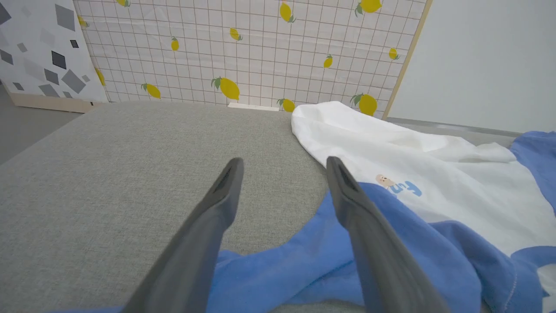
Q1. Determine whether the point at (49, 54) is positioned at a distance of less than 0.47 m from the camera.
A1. No

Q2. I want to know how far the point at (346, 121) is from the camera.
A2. 0.326 m

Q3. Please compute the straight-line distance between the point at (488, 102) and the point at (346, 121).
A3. 1.205 m

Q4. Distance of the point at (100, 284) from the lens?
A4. 0.147 m

